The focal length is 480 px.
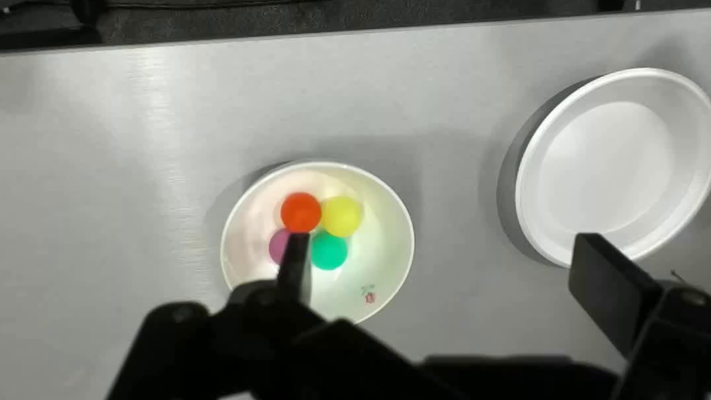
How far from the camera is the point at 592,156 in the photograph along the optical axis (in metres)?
0.525

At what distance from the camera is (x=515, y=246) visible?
1.843 ft

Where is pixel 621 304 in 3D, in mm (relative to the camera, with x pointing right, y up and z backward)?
(71, -28, -132)

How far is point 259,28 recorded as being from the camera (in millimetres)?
1070

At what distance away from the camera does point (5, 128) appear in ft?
1.401

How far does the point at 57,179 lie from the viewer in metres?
0.452

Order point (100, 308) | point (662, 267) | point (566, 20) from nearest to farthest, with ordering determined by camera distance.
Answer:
1. point (566, 20)
2. point (100, 308)
3. point (662, 267)

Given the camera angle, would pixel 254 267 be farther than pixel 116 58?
Yes

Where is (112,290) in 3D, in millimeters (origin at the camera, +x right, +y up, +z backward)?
(-256, -95, -507)

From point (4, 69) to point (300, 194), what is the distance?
277mm

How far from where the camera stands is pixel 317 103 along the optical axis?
0.461 metres

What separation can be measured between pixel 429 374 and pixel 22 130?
1.561ft

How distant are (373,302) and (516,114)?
23.9 centimetres

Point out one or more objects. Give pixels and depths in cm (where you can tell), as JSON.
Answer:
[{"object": "red ball", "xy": [302, 212], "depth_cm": 45.5}, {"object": "yellow ball", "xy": [341, 216], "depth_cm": 46.3}, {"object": "purple ball", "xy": [277, 246]}]

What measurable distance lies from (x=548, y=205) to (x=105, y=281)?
0.482 m

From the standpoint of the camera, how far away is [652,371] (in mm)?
86

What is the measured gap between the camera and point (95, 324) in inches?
20.52

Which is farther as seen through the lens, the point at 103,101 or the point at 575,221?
the point at 575,221
